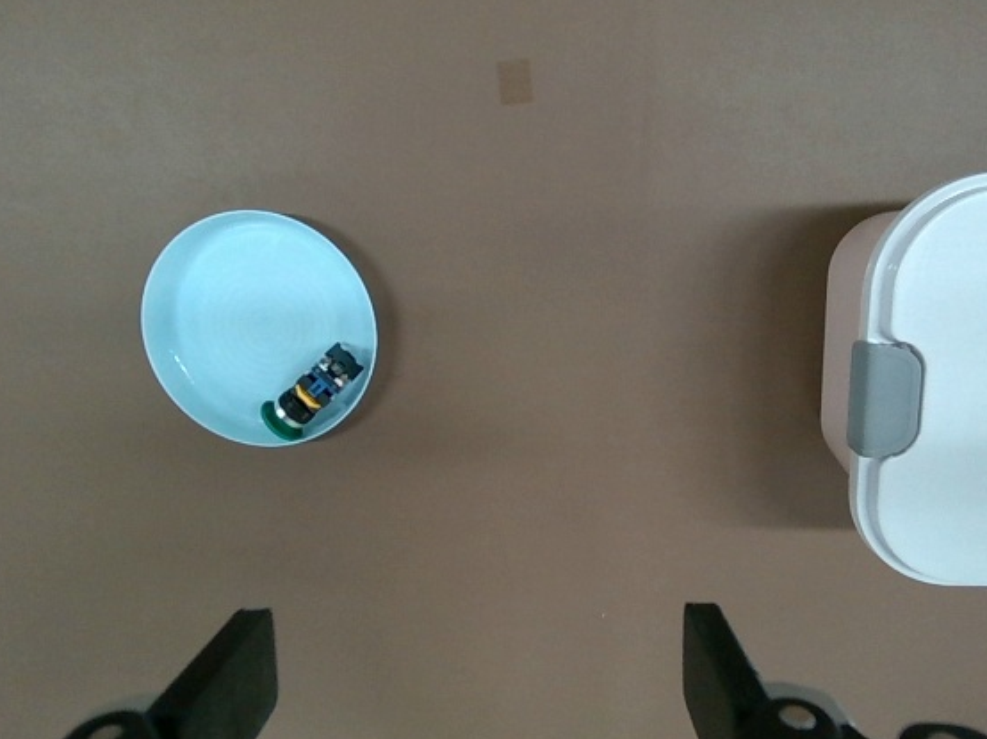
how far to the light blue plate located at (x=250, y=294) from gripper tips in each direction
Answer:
left: 20.8 centimeters; up: 7.8 centimeters; forward: 38.4 centimeters
